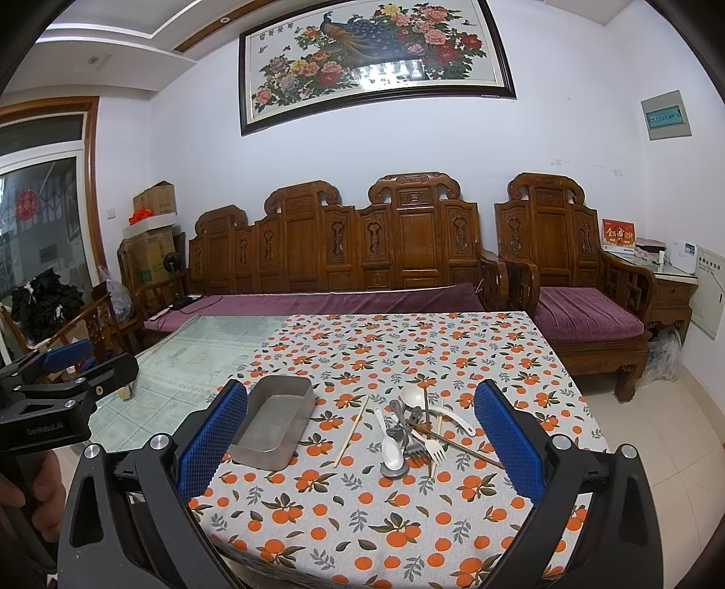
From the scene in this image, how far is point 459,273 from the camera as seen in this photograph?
1454 mm

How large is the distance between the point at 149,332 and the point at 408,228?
1.759 metres

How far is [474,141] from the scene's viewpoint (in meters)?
1.293

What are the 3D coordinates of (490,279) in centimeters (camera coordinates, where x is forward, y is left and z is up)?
(110.3, -55.5, 11.4)

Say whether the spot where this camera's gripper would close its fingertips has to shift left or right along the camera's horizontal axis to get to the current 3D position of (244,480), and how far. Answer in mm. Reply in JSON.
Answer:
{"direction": "left", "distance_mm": 191}

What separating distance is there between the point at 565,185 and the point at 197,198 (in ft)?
8.533

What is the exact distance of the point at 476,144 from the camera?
1299 millimetres

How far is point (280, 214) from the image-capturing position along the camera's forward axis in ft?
5.546

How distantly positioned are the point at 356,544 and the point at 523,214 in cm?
162.1

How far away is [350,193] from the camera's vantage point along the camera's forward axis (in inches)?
62.31

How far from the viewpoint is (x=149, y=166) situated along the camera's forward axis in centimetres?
185.3

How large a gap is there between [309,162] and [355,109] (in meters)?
0.445

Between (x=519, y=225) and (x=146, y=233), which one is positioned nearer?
(x=519, y=225)

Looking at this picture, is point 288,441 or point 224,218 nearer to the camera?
point 288,441

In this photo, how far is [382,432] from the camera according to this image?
45.8cm

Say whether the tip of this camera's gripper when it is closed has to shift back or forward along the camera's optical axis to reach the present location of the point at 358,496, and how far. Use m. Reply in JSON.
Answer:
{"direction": "forward", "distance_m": 0.206}

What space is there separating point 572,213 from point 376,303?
50.22 inches

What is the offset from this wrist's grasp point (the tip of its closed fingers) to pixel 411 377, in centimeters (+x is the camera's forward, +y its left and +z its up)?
(47.4, -11.1, -12.3)

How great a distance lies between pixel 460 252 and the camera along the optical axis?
4.735 ft

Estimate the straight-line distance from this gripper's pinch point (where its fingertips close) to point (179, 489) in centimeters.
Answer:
9.3

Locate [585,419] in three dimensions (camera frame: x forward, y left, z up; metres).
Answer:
(0.366, -0.425, -0.215)

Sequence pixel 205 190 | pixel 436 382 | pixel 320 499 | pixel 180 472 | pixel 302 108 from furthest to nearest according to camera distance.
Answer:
pixel 205 190, pixel 302 108, pixel 436 382, pixel 320 499, pixel 180 472

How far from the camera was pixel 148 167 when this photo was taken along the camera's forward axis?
1.845 metres

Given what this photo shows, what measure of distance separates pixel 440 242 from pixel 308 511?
1.415 m

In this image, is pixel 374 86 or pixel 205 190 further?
pixel 205 190

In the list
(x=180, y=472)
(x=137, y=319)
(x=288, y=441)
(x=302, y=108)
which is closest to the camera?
(x=180, y=472)

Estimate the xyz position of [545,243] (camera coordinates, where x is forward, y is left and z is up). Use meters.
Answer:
(1.301, -1.043, 0.352)
